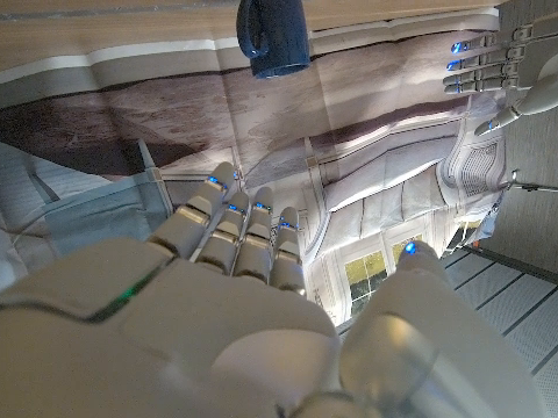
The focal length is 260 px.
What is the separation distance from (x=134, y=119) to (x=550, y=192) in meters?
2.384

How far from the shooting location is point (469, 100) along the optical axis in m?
0.819

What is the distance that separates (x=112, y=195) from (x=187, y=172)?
163mm

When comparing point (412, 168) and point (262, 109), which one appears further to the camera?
point (412, 168)

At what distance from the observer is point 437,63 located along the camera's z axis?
71.8 centimetres

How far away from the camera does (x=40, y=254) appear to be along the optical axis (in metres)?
0.556

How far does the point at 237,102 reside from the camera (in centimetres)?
59.5

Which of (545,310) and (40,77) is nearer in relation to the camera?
(40,77)

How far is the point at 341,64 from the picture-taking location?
2.119ft

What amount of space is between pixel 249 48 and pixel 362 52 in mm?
471

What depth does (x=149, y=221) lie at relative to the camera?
23.18 inches

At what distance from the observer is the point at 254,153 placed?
63.5cm

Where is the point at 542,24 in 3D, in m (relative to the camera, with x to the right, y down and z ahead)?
(0.382, -0.246, 0.364)

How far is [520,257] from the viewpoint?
1.919m

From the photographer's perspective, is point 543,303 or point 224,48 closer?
point 224,48

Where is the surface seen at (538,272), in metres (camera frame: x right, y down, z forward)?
(1.913, 0.432, 1.810)

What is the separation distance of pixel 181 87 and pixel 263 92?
18.1cm

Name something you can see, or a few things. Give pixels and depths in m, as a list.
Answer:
- cup [274,33]: 0.321 m
